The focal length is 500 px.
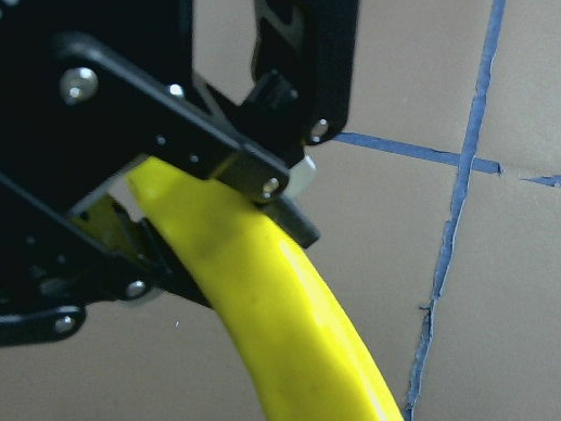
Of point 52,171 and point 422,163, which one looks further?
point 422,163

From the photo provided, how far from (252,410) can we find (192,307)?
0.258ft

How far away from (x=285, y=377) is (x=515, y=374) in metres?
0.223

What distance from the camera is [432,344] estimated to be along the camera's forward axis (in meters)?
0.308

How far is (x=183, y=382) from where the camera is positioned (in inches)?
12.72

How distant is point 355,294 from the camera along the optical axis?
32.8cm

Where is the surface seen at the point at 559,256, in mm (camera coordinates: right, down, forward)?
(181, 30, 317)

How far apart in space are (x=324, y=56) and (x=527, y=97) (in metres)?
0.317

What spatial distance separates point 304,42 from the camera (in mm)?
108

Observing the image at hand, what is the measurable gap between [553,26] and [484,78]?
75mm

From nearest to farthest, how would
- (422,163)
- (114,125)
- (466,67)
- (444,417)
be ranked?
(114,125) < (444,417) < (422,163) < (466,67)

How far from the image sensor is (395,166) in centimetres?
36.0

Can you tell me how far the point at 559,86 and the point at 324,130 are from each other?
12.75 inches

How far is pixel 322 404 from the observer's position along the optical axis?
0.125 metres

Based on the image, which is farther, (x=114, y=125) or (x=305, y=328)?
(x=305, y=328)

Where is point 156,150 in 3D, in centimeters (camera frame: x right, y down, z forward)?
(-2.4, -1.2, 9.9)

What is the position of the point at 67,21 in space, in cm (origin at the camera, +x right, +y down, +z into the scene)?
(-3.4, -3.0, 8.1)

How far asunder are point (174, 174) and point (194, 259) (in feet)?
0.088

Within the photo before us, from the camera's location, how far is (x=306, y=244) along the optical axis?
0.155m

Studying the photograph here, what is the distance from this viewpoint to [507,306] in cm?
31.0

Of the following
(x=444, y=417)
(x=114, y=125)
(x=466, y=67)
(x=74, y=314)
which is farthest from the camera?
(x=466, y=67)

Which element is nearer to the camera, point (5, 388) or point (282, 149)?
point (282, 149)

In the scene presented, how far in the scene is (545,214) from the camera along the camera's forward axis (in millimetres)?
329
